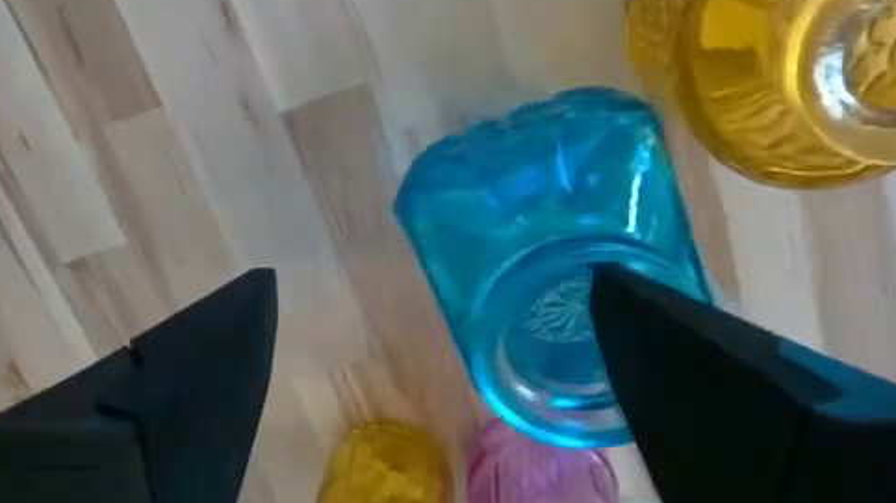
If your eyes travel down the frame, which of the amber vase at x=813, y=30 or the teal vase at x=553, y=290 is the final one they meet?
The teal vase.
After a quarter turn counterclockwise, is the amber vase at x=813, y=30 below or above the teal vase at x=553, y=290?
Above.
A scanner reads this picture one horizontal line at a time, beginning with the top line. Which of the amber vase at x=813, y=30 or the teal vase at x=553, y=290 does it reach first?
The amber vase.
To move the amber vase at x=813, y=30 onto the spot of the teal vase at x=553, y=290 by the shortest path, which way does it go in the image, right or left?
Left.
